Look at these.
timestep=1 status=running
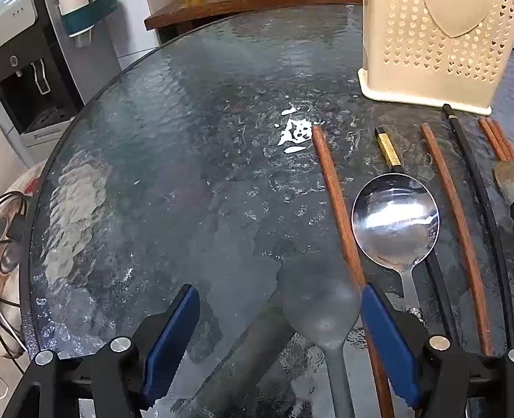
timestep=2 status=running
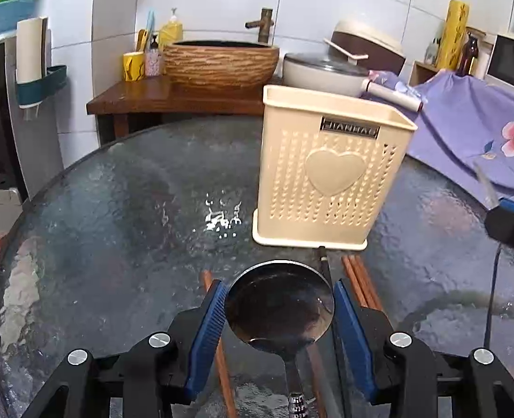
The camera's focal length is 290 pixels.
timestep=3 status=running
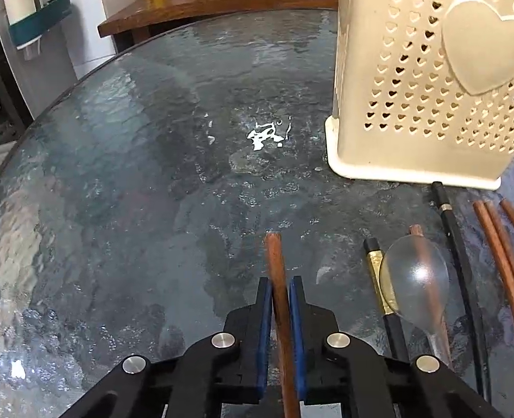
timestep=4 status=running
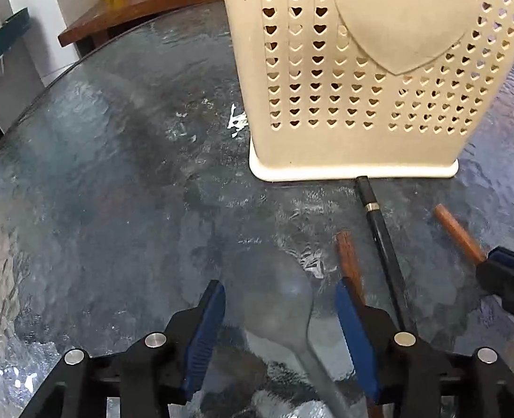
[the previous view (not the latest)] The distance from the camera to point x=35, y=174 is 0.200 metres.
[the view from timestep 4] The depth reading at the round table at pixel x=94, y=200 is 0.171 metres.
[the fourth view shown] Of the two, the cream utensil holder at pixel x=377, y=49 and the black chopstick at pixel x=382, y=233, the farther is the black chopstick.
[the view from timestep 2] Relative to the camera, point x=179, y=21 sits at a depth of 0.970 metres.
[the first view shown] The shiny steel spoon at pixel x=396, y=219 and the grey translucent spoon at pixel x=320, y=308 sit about 0.055 metres from each other.
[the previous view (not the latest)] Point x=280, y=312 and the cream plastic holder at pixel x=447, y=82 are 0.130 metres apart.
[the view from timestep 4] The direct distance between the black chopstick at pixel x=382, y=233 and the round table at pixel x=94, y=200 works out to 0.175 metres.
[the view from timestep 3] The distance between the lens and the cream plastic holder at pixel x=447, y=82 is 0.105 metres.
